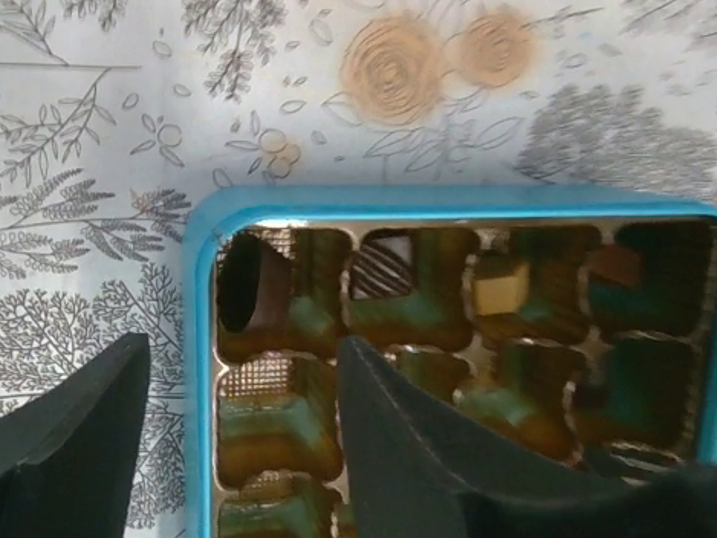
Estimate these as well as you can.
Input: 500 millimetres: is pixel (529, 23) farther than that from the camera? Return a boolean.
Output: false
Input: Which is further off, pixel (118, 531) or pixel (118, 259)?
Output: pixel (118, 259)
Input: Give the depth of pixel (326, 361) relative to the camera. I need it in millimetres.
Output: around 237 millimetres
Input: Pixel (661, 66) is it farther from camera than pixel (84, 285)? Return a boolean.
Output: true
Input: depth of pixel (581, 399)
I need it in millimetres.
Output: around 255 millimetres
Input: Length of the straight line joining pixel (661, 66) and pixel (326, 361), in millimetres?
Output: around 177 millimetres
